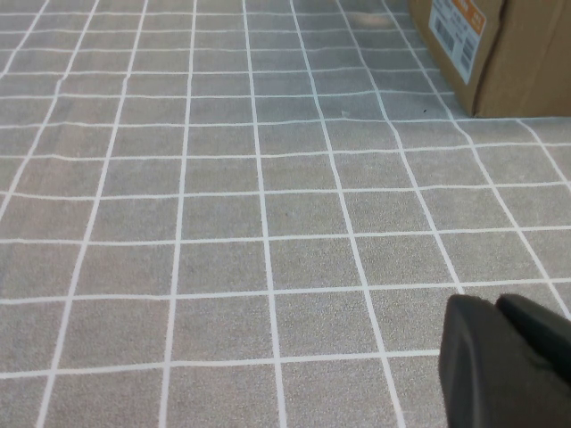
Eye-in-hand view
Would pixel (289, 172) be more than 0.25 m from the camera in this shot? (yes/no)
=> Yes
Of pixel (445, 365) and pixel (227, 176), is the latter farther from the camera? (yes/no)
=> Yes
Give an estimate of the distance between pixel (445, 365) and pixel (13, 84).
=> 0.407 m
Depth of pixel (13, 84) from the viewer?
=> 0.413 m
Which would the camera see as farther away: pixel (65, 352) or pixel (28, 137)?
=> Pixel (28, 137)
